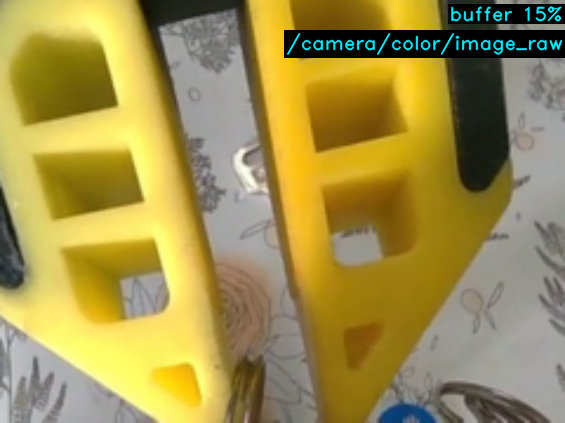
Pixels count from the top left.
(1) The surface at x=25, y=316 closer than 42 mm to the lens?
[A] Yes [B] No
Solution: B
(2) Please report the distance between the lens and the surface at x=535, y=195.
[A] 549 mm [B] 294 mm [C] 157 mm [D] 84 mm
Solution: B
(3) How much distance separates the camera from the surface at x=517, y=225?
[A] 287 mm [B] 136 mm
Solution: A
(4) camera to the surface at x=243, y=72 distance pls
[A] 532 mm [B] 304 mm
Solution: B
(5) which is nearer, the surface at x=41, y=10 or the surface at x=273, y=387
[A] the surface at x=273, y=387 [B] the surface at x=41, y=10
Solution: B
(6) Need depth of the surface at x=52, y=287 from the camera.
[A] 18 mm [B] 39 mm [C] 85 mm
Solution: C
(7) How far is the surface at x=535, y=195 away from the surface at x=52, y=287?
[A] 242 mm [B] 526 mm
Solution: A
